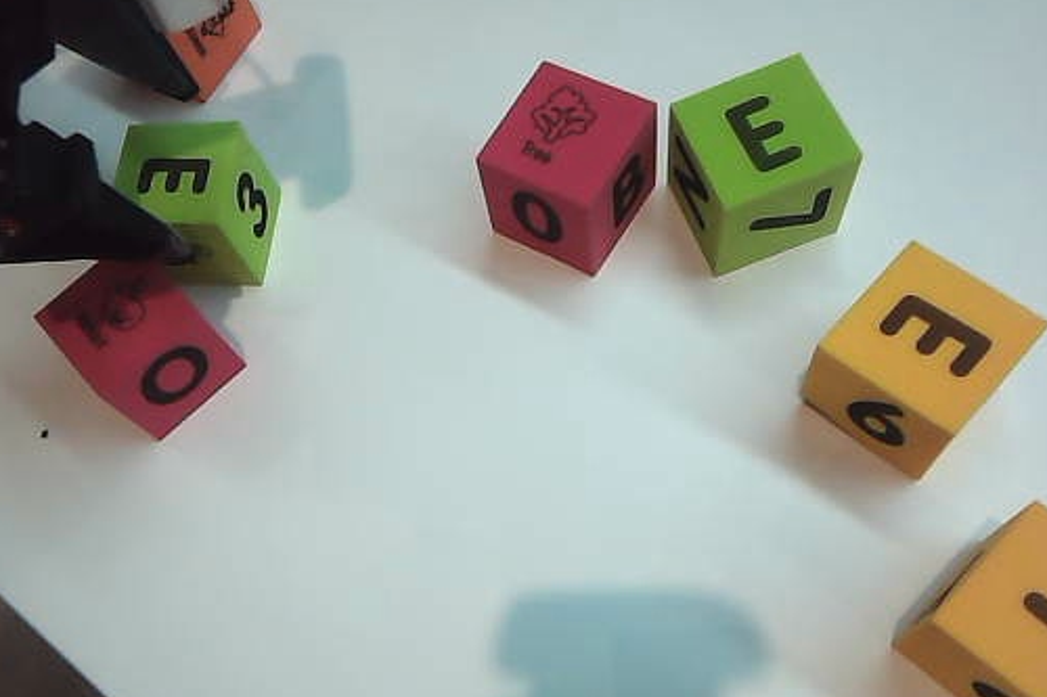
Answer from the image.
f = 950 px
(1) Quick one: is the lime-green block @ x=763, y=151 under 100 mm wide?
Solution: yes
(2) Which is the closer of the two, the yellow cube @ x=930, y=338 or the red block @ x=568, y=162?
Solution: the yellow cube
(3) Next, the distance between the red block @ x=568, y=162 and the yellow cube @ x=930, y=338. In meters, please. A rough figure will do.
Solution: I'd say 0.14 m.
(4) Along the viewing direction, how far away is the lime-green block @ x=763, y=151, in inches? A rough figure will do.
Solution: Close to 14 in.
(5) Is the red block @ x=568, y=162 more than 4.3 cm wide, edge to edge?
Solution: yes
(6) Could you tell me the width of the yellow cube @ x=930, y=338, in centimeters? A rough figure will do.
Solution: It's about 6 cm across.
